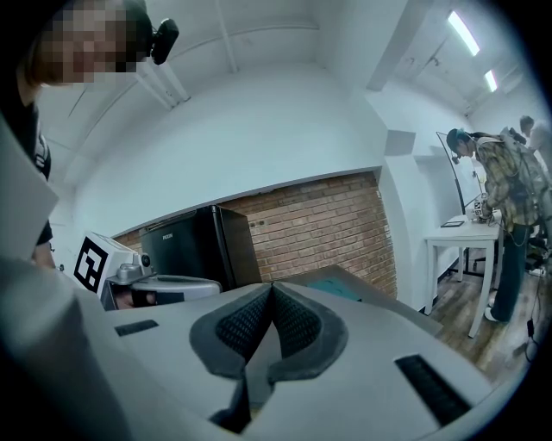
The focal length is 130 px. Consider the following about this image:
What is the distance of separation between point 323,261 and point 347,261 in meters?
0.20

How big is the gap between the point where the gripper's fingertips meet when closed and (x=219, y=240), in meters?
0.34

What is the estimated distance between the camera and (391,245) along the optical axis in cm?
92.2

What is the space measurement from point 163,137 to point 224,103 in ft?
2.45

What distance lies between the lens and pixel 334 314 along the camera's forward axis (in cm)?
5.3

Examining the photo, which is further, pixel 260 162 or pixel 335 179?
pixel 335 179

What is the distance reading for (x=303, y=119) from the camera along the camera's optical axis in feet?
3.08

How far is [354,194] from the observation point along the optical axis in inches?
38.94

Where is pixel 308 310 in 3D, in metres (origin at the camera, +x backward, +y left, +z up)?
(-0.061, -0.018, -0.051)

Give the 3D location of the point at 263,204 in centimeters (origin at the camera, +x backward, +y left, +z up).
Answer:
(-100.9, 9.0, 10.7)

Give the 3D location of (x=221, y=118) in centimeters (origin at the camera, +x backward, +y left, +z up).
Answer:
(-97.8, 49.6, 92.2)

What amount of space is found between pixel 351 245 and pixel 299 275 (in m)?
0.47

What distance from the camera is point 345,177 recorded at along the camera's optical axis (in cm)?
100.8

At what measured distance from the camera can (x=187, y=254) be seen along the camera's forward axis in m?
0.39

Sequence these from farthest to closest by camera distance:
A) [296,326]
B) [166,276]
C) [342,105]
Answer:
[342,105] > [166,276] > [296,326]

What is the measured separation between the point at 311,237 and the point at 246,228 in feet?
1.70

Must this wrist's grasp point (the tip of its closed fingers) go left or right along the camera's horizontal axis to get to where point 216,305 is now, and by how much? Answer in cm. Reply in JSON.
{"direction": "left", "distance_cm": 2.5}

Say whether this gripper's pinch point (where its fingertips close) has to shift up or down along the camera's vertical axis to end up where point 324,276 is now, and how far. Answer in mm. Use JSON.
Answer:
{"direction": "down", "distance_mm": 323}

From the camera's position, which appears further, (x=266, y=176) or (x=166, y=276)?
(x=266, y=176)

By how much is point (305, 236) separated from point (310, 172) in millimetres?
472

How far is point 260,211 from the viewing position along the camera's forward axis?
1.00m

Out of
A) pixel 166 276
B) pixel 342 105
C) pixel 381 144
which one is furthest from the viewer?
pixel 342 105

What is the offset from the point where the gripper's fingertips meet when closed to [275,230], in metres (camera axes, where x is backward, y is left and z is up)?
(-0.876, -0.011, -0.040)

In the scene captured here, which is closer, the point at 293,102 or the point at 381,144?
the point at 381,144

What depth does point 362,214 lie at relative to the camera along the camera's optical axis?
96.6 centimetres

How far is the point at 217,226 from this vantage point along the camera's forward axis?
406 mm

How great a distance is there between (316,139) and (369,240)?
92.6cm
